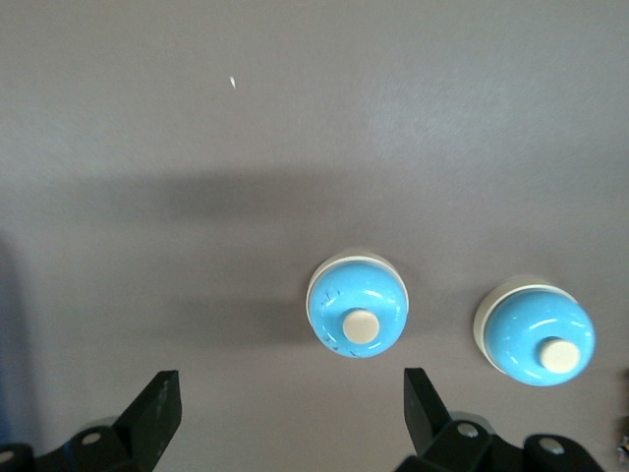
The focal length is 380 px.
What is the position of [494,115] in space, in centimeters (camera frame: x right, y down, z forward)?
(10.4, -7.1, 22.0)

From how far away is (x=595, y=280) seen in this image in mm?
236

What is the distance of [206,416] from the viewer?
272 millimetres

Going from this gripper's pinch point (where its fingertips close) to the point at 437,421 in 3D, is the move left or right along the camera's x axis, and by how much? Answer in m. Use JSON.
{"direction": "right", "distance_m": 0.047}

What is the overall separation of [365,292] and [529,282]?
107 mm

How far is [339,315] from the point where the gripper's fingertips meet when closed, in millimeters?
56

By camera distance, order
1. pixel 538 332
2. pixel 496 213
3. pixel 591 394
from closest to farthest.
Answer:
pixel 538 332 < pixel 496 213 < pixel 591 394

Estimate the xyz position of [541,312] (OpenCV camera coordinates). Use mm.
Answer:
(127, 42, 214)

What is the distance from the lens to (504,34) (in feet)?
0.69

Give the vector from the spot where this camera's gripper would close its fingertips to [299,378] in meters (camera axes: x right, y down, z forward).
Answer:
(-0.001, 0.037, 0.098)

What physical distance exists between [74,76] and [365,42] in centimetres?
17.7

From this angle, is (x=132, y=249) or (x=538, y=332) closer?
(x=538, y=332)

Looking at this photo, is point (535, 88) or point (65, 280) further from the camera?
point (65, 280)

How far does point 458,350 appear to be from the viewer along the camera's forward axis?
0.25 metres

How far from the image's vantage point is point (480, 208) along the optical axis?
0.23 m

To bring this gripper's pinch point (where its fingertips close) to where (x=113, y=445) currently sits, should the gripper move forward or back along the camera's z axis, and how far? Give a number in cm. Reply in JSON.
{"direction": "back", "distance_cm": 6.4}

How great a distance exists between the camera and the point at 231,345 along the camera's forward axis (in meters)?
0.26

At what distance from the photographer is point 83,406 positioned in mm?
277

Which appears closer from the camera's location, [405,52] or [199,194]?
[405,52]

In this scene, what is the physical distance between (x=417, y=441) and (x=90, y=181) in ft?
0.78

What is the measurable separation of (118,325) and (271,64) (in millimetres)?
201

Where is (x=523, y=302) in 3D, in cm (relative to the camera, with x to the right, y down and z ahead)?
(12.0, 3.8, 22.0)

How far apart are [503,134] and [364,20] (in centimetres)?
10.4

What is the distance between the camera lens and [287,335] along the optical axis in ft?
0.84

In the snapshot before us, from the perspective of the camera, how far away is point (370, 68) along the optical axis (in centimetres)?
21.9

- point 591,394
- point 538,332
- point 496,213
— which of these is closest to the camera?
point 538,332

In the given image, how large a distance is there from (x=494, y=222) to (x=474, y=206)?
17 mm
